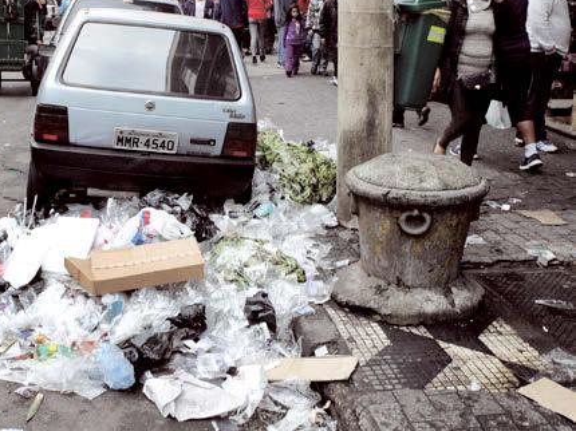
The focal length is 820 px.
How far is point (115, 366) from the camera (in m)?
3.828
